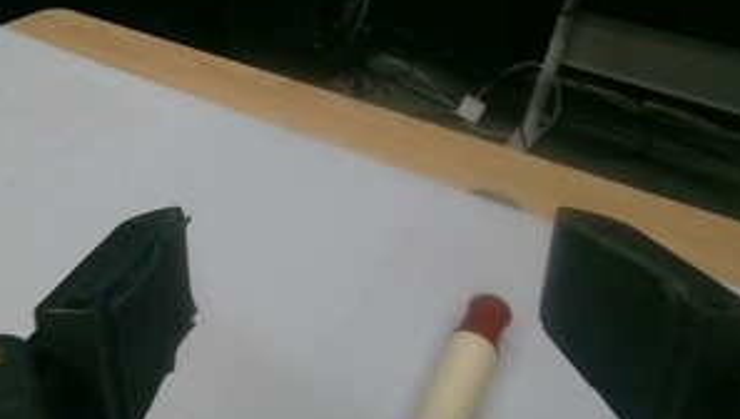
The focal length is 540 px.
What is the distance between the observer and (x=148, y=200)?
0.330m

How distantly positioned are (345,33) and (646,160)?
1.011 m

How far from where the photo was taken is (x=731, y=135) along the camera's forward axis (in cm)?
173.3

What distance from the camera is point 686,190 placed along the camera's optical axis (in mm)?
1563

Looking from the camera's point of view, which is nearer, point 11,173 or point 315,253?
point 315,253

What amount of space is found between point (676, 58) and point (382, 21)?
0.950m

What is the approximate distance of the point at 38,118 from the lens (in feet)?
1.279

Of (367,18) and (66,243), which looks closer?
(66,243)

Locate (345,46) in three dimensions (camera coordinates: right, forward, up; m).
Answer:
(-0.088, 1.835, 0.547)

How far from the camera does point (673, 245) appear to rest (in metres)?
0.366

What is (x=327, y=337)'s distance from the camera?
0.265 metres

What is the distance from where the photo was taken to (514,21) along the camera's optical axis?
1.641m

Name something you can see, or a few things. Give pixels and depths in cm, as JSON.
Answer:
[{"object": "handle", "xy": [444, 415], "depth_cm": 21.9}]

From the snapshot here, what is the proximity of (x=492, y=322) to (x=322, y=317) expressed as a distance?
83mm

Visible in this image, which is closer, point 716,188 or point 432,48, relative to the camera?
point 716,188

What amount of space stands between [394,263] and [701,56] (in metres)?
1.405

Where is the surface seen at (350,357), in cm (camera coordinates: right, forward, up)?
(-1.0, 25.8, -7.1)

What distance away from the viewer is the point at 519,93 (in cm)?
171.8
